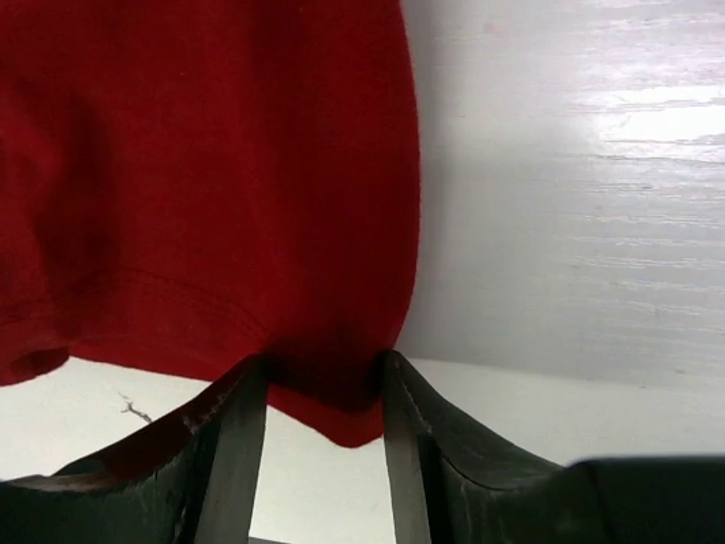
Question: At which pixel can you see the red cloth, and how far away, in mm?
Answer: (163, 142), 128 mm

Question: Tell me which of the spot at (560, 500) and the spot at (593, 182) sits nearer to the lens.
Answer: The spot at (560, 500)

